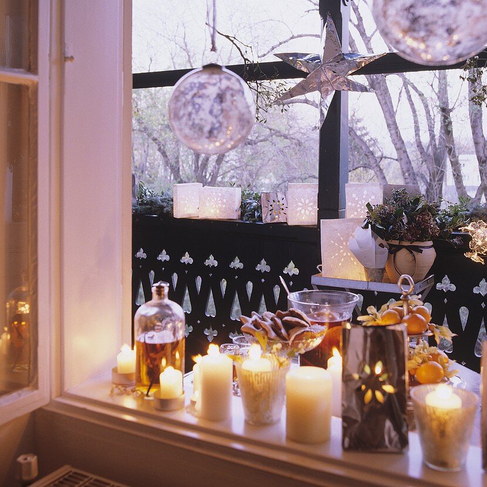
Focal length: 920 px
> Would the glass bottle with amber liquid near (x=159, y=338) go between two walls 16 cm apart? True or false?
true
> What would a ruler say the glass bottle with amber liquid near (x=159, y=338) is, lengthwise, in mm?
192
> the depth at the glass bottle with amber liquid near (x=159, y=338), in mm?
1539
